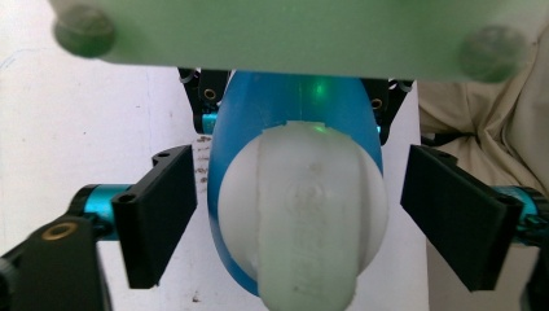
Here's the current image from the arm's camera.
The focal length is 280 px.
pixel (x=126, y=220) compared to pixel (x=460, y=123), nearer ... pixel (x=126, y=220)
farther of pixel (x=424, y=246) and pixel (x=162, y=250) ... pixel (x=424, y=246)
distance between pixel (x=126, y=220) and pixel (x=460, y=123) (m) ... 0.525
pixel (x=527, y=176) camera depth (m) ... 0.396
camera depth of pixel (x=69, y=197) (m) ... 0.323
